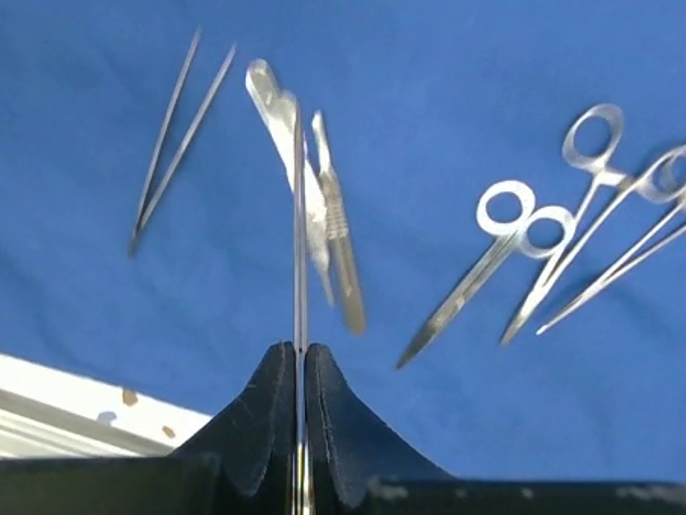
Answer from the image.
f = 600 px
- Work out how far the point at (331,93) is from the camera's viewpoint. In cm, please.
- 28.8 centimeters
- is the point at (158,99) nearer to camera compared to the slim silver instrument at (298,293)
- Yep
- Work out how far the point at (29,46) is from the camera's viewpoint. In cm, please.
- 27.2 centimeters
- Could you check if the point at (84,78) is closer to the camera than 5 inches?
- Nope
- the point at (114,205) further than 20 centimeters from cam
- Yep
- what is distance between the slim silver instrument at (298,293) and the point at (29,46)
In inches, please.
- 7.1 inches
